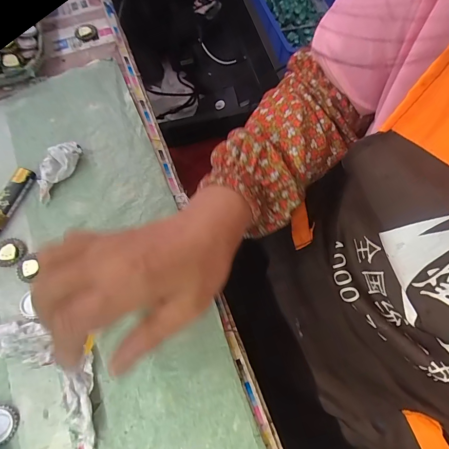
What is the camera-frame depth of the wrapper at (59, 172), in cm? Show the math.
Edges: (72, 141), (42, 202)
Actual size across the line of sight ≈ 7.2 cm
Size in the image = √((72 - 42)² + (202 - 141)²) = 68 px
Focal length ≈ 330 px
Distance = focal length × actual size / size in the image = 330 × 7.2 / 68 = 34.9 cm
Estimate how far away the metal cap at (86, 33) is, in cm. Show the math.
Edges: (74, 33), (98, 33)
Actual size across the line of sight ≈ 3.1 cm
Size in the image = 98 - 74 = 24 px
Distance = focal length × actual size / size in the image = 330 × 3.1 / 24 = 42.6 cm
